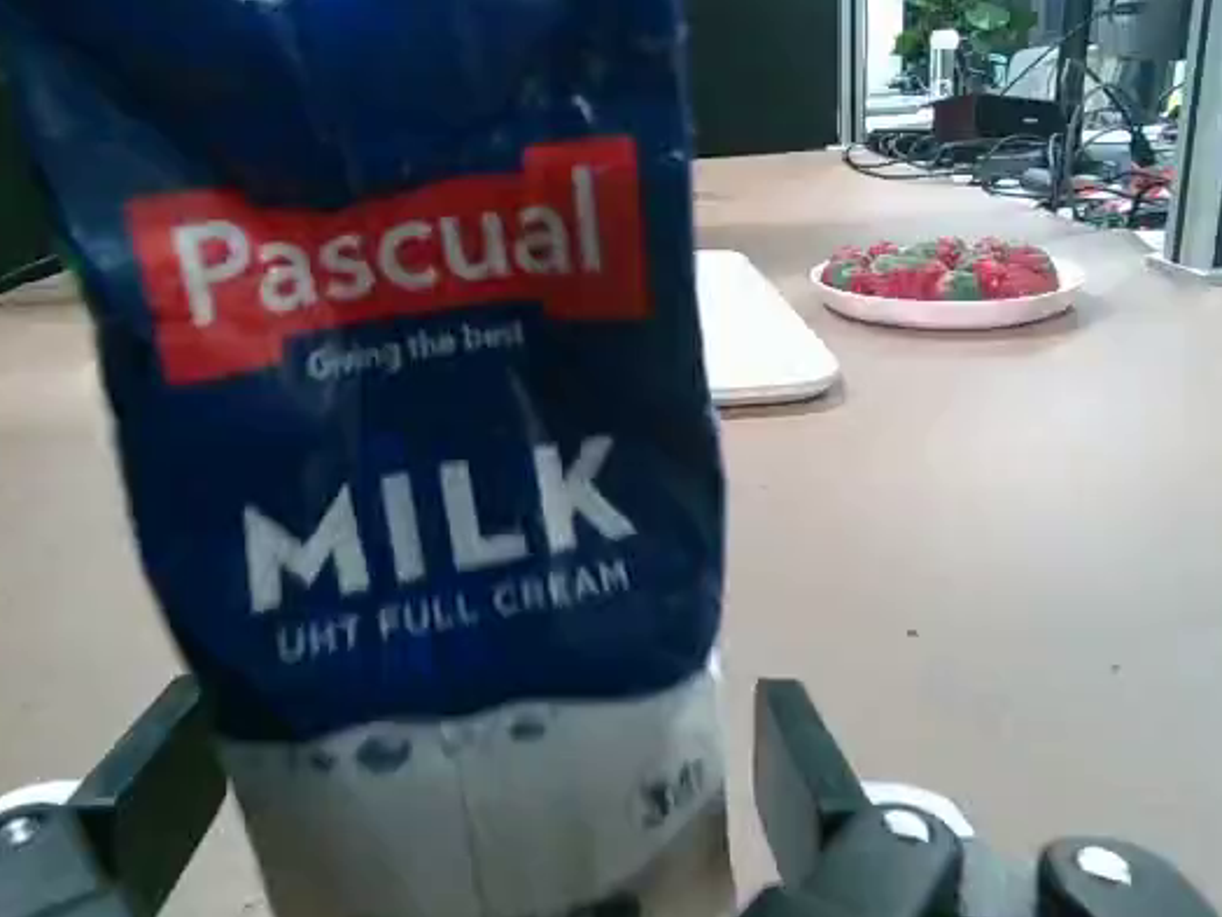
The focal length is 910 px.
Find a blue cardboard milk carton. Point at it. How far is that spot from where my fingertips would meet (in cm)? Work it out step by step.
Where the fingertips would meet: at (496, 686), depth ≈ 15.6 cm
Blue cardboard milk carton: at (404, 346), depth ≈ 9.9 cm
Forward = object depth - fingertip depth = 9.9 - 15.6 = -5.7 cm
Right of the fingertips ≈ -0.7 cm
Down from the fingertips ≈ -5.7 cm
Total distance = √(forward² + right² + down²) = √((-5.7)² + (-0.7)² + (-5.7)²) = 8.1 cm
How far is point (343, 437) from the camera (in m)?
0.099
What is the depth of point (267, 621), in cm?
10.2
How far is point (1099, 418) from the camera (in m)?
0.434
